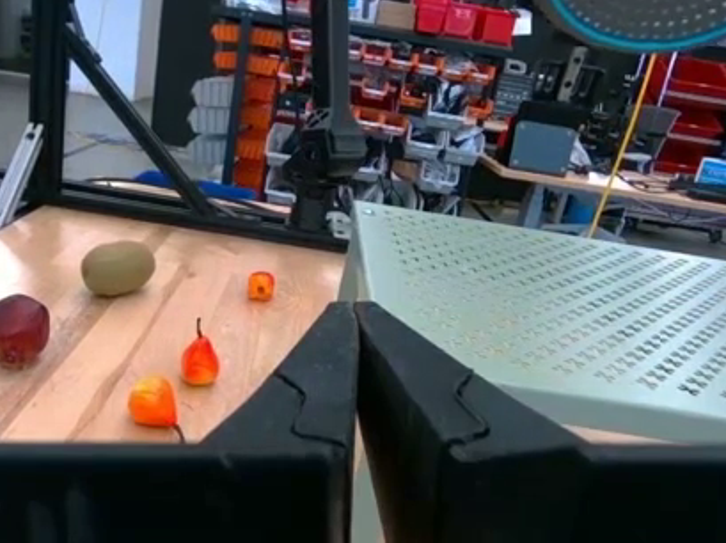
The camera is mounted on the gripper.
Q: Which way should the gripper drift, left or right, to steer clear of the dark red pomegranate?
A: right
Q: Quick one, camera's view: which side of the dark red pomegranate is farther from the gripper, left or right?
A: left
